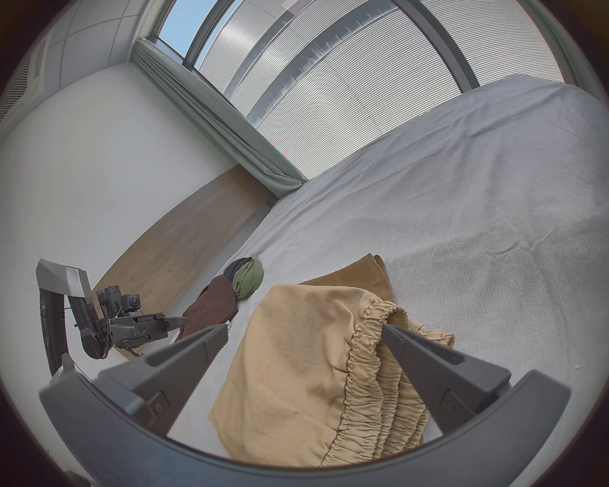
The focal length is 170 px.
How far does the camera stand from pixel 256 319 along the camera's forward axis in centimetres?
22.8

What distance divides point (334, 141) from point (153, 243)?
1285 millimetres

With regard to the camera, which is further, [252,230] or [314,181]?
[252,230]

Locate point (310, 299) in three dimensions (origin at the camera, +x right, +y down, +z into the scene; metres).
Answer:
(0.007, 0.067, 0.192)

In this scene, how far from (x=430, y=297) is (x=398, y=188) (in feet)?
0.787

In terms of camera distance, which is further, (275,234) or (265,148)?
(265,148)

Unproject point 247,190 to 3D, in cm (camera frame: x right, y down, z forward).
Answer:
(-45.5, -42.0, 124.5)

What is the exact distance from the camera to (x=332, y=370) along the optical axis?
127 millimetres

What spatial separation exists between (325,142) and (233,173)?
0.752 meters

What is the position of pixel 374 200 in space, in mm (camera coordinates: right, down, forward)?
(147, -90, 326)

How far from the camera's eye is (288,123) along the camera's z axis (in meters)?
1.006

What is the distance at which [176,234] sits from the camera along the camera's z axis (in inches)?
32.08

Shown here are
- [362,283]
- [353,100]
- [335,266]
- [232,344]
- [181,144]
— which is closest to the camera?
[362,283]

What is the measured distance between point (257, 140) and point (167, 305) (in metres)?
1.204

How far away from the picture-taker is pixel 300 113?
36.93 inches

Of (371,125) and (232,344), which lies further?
(371,125)

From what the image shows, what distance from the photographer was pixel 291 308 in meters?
0.205

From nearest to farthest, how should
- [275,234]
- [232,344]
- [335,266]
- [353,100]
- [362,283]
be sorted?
[362,283], [335,266], [232,344], [275,234], [353,100]

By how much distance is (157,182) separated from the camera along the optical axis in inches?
31.85

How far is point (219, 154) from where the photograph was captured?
1.190 metres

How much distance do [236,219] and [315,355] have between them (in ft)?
3.658

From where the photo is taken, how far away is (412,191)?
0.840 feet

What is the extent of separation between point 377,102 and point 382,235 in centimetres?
105.0
